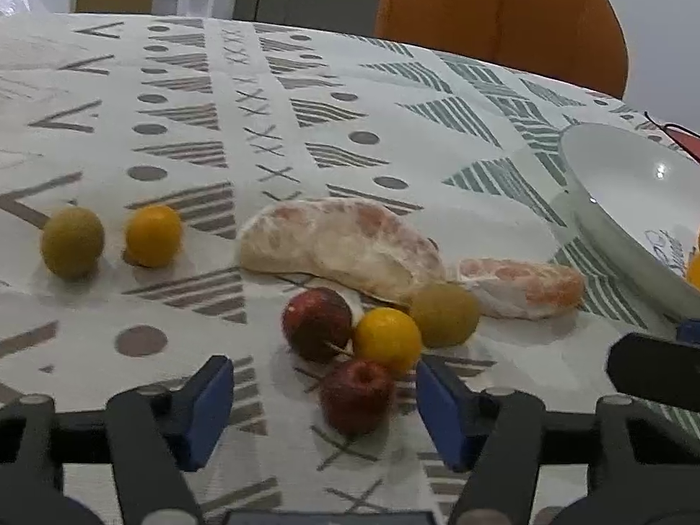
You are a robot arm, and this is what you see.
**If a tool sweeps the red fruit at (315, 319) rightward in the camera image, does the red fruit at (315, 319) get closer to the green fruit at (447, 313)?**
yes

**If a robot misplaced the green fruit at (447, 313) onto the red fruit at (315, 319)'s location, which direction in the image fixes it, right or left?**
right

